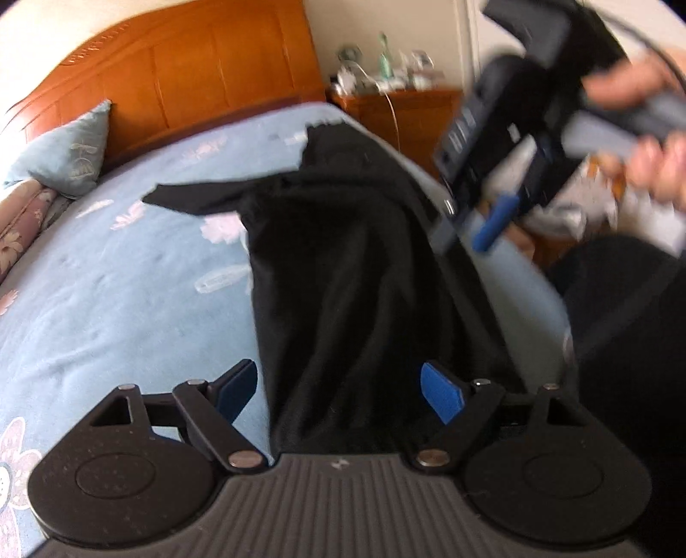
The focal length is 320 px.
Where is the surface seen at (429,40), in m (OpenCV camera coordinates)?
(0.428, -1.174, 1.146)

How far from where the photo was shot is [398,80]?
3.434 feet

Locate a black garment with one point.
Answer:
(343, 266)

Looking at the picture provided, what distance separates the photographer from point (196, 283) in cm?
29.7

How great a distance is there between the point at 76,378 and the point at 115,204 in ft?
1.845

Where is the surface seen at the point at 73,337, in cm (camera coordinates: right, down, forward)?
(-30.7, 6.0, 26.5)

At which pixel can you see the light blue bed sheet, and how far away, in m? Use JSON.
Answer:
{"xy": [120, 279], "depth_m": 0.336}

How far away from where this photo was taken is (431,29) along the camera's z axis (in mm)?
1116

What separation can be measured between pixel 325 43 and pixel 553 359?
1407 millimetres

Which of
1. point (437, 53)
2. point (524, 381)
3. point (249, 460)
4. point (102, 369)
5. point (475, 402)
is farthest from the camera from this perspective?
point (437, 53)

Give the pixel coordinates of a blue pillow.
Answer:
(69,150)

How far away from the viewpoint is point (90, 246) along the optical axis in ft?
1.476

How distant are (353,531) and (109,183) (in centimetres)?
115.3

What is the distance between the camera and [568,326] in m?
0.196

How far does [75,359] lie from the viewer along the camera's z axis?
9.39 inches

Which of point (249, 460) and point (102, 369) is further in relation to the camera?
point (102, 369)

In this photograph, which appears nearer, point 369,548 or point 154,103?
point 369,548

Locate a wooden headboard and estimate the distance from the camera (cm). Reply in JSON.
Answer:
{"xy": [193, 77], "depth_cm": 92.6}

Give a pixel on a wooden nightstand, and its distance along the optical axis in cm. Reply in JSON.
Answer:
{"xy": [407, 116], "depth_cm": 104.6}

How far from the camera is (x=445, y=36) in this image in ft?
3.775

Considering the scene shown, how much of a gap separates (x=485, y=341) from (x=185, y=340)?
0.227 meters

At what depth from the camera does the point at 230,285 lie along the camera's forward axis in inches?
11.21
